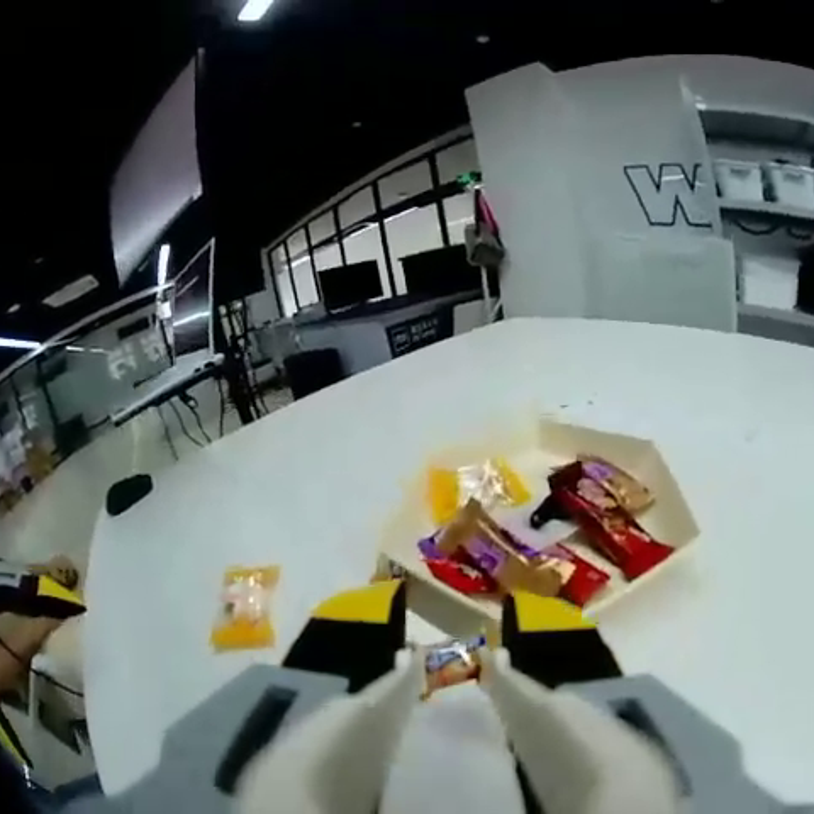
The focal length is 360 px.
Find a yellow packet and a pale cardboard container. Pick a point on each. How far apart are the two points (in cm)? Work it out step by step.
Yellow packet: at (490, 482), depth ≈ 26.8 cm
Pale cardboard container: at (536, 445), depth ≈ 32.5 cm
Gap across the image ≈ 5.6 cm
Depth gap = 32.5 − 26.8 = 5.7 cm
Straight-line distance = √(gap across the image² + depth gap²) = √(5.6² + 5.7²) = 8.0 cm
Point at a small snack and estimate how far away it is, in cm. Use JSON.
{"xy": [241, 628], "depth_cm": 17.8}
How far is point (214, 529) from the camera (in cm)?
29.8
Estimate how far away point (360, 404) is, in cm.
56.2
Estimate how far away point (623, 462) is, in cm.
27.2
